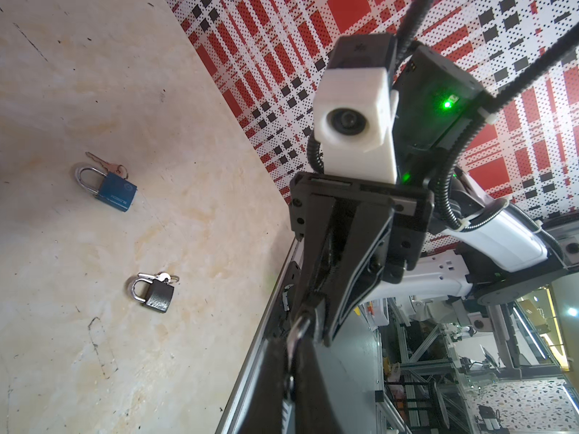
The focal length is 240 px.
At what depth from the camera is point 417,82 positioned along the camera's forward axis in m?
0.183

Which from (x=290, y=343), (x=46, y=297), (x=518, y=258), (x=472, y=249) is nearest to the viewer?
(x=290, y=343)

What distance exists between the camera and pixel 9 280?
21.1 cm

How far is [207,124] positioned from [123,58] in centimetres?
16.6

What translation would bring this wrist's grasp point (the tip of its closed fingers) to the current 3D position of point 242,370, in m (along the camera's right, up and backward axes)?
(-0.072, -0.174, -0.289)

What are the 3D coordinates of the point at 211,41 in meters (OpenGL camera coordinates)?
(-0.198, 0.415, -0.614)

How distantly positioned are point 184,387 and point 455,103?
390mm

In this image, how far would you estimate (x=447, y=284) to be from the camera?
15.58 inches

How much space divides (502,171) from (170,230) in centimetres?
74.0

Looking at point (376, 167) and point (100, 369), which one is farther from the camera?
point (100, 369)

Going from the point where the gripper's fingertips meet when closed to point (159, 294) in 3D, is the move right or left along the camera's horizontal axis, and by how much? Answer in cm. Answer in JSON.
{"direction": "left", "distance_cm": 15.9}

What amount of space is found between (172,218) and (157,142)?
0.399 feet

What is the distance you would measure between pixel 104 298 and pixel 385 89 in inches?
12.50

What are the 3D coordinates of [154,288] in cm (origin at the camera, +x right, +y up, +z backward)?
(-16.5, -8.2, -29.9)

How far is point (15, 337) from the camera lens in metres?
0.204

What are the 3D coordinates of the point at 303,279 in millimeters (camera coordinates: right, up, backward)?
(8, -33, -141)

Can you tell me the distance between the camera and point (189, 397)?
0.302 m

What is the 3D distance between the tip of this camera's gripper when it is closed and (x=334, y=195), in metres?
0.101

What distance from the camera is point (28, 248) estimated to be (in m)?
0.227

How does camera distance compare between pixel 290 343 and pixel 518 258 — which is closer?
pixel 290 343

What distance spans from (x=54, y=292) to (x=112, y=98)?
0.842 feet

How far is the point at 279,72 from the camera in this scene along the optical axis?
611 millimetres

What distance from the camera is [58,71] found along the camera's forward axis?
301 mm

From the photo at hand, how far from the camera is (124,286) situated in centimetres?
28.4

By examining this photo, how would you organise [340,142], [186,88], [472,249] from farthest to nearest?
[186,88] → [472,249] → [340,142]

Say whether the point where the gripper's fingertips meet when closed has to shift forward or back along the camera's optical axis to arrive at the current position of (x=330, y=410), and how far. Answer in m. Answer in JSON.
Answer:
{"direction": "back", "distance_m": 0.032}

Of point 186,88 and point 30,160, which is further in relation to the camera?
point 186,88
